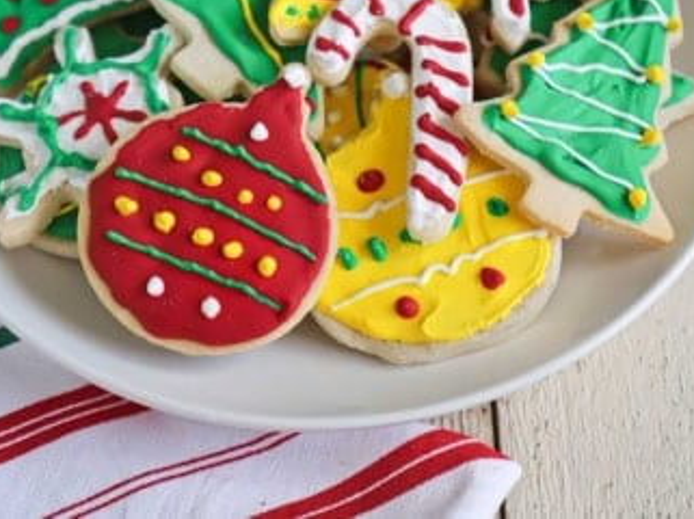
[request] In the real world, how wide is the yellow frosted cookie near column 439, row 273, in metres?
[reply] Maybe 0.07 metres.
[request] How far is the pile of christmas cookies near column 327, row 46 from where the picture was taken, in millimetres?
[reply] Estimated at 840 millimetres.
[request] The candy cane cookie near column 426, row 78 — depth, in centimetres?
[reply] The candy cane cookie near column 426, row 78 sits about 83 centimetres away.
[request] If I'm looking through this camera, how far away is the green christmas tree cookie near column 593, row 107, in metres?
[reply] 0.84 metres, roughly.
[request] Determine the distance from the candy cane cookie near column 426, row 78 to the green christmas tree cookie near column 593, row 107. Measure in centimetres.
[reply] Estimated: 5 centimetres.
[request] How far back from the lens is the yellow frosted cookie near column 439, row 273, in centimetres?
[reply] I'd estimate 81 centimetres.
